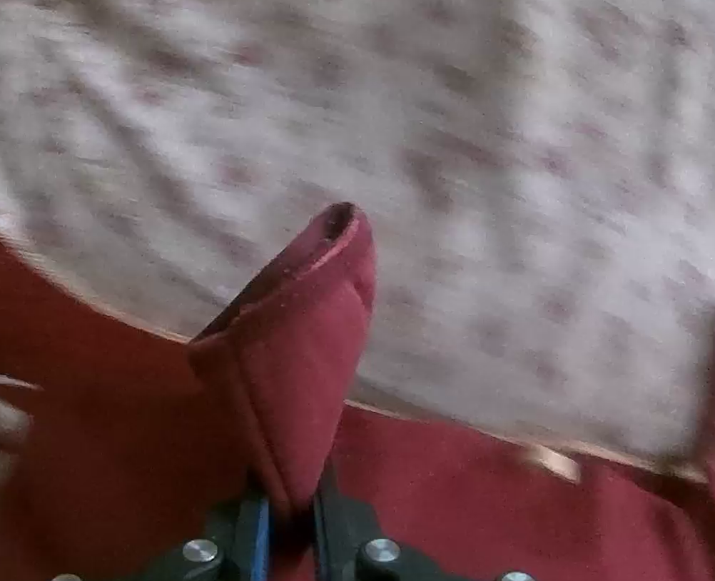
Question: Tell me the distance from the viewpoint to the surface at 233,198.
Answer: 309 mm.

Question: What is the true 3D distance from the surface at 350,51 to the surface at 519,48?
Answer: 130 mm.

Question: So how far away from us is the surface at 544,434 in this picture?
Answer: 330 mm.

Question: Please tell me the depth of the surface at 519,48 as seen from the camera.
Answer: 283 mm.

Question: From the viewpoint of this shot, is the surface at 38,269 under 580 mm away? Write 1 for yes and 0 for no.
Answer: 1

